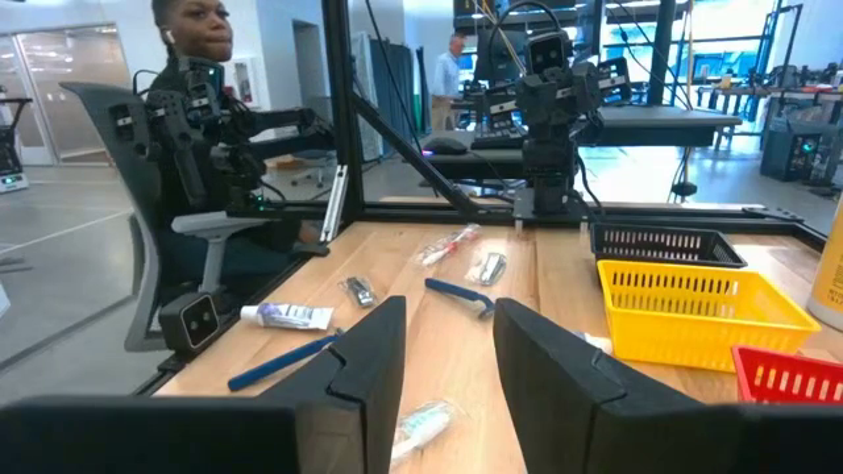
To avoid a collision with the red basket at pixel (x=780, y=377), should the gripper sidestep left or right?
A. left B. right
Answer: A.
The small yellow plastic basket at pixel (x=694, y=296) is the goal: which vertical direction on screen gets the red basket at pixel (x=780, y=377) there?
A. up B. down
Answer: A.
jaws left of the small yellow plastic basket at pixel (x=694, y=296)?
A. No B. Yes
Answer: B.
